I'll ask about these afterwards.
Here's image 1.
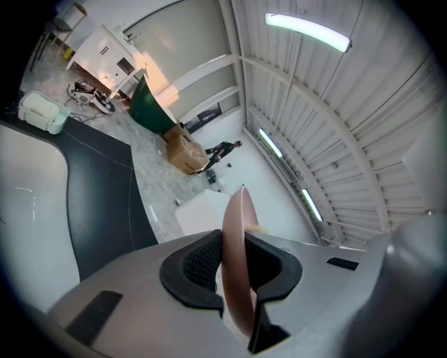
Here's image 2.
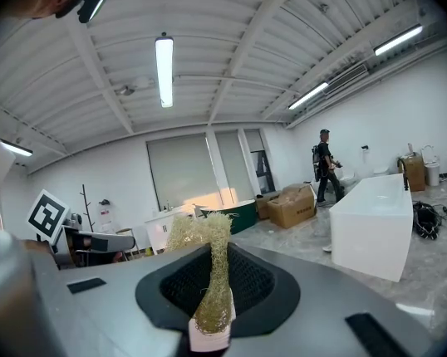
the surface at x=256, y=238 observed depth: 198 centimetres.
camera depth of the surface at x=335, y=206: 99 centimetres.
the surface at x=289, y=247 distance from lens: 143 centimetres.
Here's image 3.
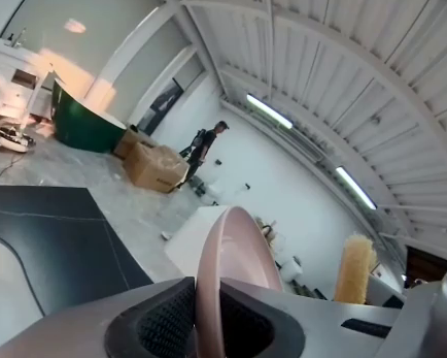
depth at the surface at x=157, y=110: 344 centimetres.
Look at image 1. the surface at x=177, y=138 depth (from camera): 217 centimetres.
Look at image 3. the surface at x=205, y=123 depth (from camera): 477 centimetres.
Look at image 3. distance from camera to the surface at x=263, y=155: 443 centimetres.
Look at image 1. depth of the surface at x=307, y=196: 280 centimetres.
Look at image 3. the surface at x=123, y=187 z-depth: 173 centimetres.
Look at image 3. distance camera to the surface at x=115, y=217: 121 centimetres.
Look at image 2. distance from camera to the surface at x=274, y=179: 385 centimetres.
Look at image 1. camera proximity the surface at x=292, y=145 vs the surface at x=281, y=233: The surface at x=292, y=145.
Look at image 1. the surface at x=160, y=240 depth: 90 centimetres.
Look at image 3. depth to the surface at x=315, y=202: 403 centimetres.
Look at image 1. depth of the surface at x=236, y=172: 450 centimetres.
